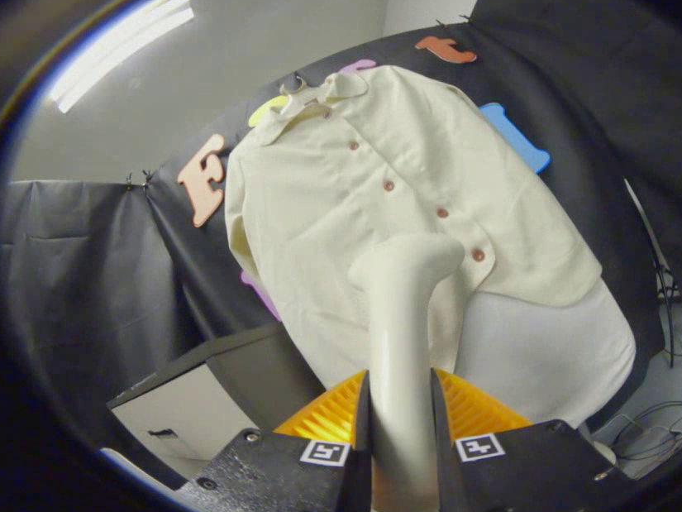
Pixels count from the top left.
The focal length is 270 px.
Question: Farther one, point [396, 362] or point [201, 162]?
Answer: point [201, 162]

Question: What's the depth of point [509, 100] in this frame?
Answer: approx. 62.1 cm

Question: Can the camera see the shirt right now? True or false?
Answer: true

